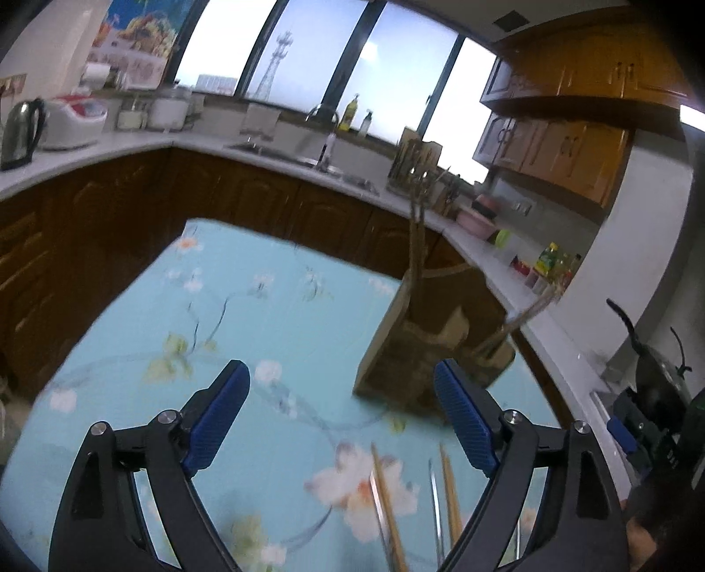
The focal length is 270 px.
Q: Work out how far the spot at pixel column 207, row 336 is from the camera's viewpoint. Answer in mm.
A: approximately 295 millimeters
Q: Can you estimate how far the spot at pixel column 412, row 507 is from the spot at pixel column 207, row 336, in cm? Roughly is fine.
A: approximately 30 centimeters
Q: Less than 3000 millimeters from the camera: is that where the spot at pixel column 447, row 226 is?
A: yes
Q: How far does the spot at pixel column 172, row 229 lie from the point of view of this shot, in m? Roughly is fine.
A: approximately 1.25 meters
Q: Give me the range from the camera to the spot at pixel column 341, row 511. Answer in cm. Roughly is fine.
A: approximately 18 centimeters
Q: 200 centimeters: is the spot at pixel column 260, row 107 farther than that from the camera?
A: no
